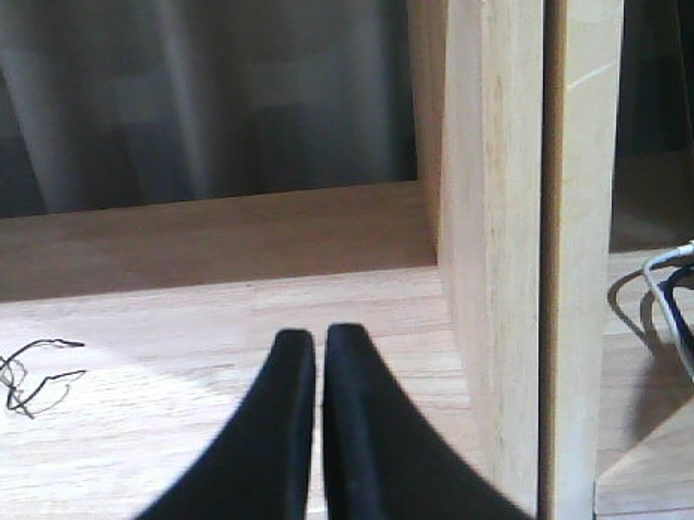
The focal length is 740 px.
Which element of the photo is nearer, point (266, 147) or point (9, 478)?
point (9, 478)

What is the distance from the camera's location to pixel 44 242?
0.538 meters

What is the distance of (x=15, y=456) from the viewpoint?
0.352 metres

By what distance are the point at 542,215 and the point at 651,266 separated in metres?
0.198

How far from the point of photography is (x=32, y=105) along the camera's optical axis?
59.6cm

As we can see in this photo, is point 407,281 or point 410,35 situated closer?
point 407,281

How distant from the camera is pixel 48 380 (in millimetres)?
398

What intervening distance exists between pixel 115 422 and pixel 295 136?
0.332m

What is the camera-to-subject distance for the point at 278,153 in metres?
0.640

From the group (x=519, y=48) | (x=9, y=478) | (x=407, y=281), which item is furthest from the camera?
(x=407, y=281)

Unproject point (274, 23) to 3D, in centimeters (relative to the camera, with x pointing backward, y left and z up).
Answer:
(-58.0, 5.8, 19.1)

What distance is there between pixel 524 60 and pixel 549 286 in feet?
0.282

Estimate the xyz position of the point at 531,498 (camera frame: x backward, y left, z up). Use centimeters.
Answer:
(-30.7, -7.3, -9.3)

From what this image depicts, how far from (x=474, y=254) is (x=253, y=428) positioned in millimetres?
202

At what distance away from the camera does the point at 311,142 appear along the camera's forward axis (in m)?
0.634

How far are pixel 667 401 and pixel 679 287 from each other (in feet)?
0.310

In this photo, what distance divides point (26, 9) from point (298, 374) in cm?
56.1

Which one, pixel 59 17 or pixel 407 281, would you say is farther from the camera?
pixel 59 17

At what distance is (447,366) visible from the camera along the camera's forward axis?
37.7 cm

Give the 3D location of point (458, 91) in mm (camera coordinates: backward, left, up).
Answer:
(-281, -43, 65)

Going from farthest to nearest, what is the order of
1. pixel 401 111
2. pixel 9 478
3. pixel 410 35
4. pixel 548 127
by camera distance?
1. pixel 401 111
2. pixel 410 35
3. pixel 9 478
4. pixel 548 127

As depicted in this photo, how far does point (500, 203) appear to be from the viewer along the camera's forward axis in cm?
24.0

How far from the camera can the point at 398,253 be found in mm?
476
